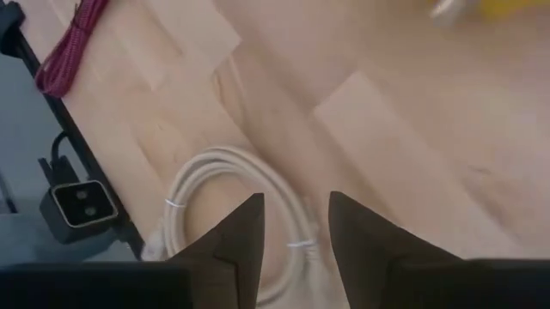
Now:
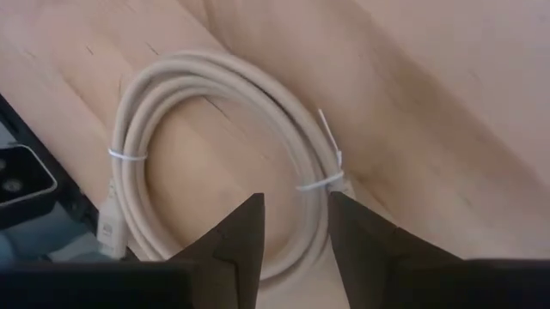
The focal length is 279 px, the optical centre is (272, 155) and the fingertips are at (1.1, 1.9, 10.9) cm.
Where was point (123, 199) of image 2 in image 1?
[166, 233]
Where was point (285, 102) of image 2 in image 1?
[282, 187]
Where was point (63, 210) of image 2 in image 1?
[113, 233]
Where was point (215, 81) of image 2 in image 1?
[244, 170]
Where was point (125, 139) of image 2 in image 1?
[177, 193]
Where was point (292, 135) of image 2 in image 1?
[284, 207]
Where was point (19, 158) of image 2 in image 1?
[95, 191]
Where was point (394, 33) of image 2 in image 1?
[354, 158]
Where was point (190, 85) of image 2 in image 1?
[226, 167]
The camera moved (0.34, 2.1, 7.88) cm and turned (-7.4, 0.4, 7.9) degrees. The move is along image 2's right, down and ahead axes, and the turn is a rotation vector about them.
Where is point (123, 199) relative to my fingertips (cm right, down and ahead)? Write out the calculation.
In image 1: (166, 233)
Lens distortion: small
With the camera's turn undone = (166, 233) rotated by (7.4, -0.4, -7.9) degrees = (176, 209)
Disparity in x = 176 - 123 = 53 px
Pixels from centre = 176 - 272 = -96 px
Depth = (focal length * move right - pixels from centre * move ahead) / disparity = (279 * 0.34 - (-96) * 7.88) / 53 = (94.86 - (-756.48)) / 53 = 851.34 / 53 = 16.1 cm
Right of the camera = (x - centre x) * depth / focal length = (123 - 272) * 16.1 / 279 = -8.6 cm
Down from the camera = (y - centre y) * depth / focal length = (199 - 155) * 16.1 / 279 = 2.5 cm
Offset = (right, down, depth) - fingertips = (-8.6, 2.5, 16.1) - (1.1, 1.9, 10.9) = (-9.7, 0.6, 5.2) cm
Between the fingers? no
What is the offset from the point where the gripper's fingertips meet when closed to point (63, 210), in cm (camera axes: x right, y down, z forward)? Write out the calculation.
In image 1: (113, 233)
Lens distortion: small
With the camera's turn undone = (113, 233) rotated by (7.4, -0.4, -7.9) degrees = (125, 216)
Disparity in x = 125 - 63 = 62 px
Pixels from centre = 125 - 272 = -147 px
Depth = (focal length * move right - pixels from centre * move ahead) / disparity = (279 * 0.34 - (-147) * 7.88) / 62 = (94.86 - (-1158.36)) / 62 = 1253.22 / 62 = 20.2 cm
Right of the camera ~ -15.3 cm
Down from the camera ~ 4.0 cm
Offset = (right, down, depth) - fingertips = (-15.3, 4.0, 20.2) - (1.1, 1.9, 10.9) = (-16.4, 2.1, 9.3) cm
Between the fingers? no
